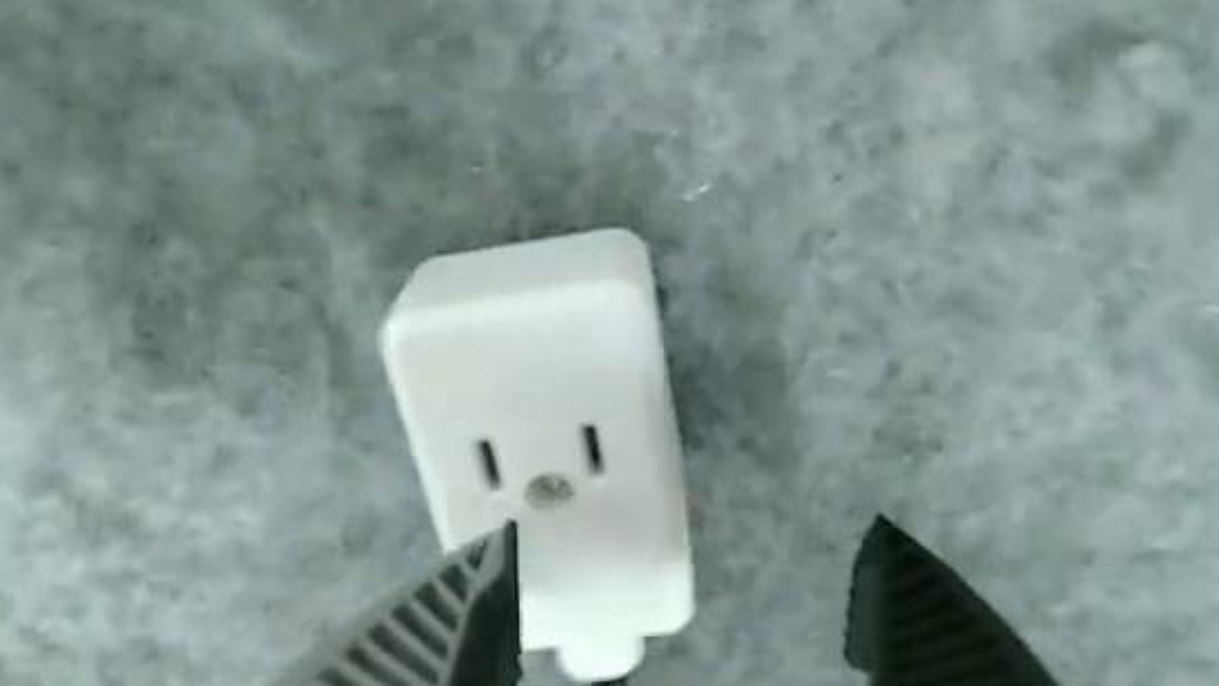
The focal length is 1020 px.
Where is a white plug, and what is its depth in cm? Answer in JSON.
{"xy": [524, 359], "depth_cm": 11.5}
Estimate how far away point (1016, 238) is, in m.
0.129
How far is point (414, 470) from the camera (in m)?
0.142
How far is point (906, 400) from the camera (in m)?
0.136
